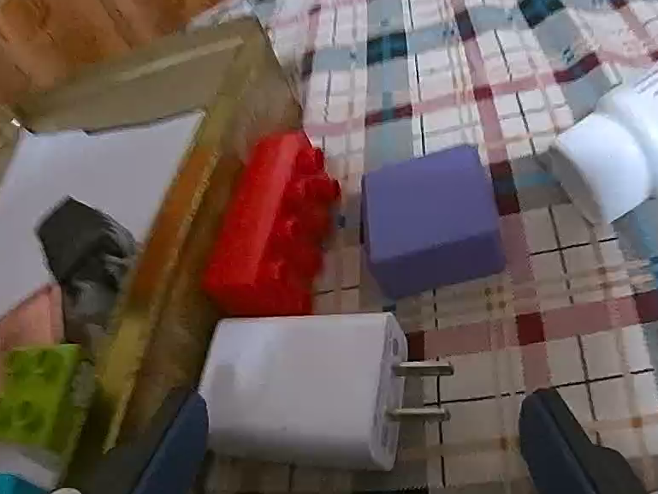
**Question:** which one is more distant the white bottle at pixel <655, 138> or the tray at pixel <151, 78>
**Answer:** The tray.

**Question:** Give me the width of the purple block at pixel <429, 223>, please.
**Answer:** Around 40 mm.

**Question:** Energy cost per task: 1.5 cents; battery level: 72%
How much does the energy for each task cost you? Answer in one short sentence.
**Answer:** The energy costs 1.5 cents per task.

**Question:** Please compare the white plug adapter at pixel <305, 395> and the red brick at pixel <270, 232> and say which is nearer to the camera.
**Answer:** The white plug adapter.

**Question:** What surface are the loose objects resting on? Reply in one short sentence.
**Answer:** They are resting on a plaid cloth.

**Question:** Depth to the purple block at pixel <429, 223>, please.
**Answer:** Around 148 mm.

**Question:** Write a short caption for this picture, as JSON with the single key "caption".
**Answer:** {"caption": "A white power adapter, a red toy brick and a purple block beside an open box"}

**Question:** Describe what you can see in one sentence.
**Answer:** A white plug adapter with two metal prongs sits between my gripper fingers, near a red toy brick, a purple block and a white object, with a box holding a few items on the left.

